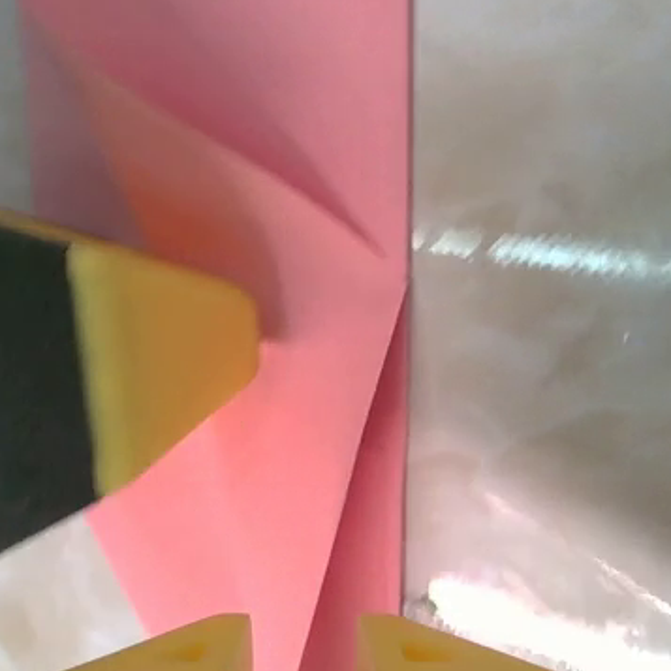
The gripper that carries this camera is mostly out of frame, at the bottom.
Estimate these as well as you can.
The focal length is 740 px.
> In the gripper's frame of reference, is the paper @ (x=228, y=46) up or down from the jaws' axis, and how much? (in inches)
Up by 2.6in
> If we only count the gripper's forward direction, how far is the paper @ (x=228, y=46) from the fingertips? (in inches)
3.0in
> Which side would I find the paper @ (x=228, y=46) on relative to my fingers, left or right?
Left
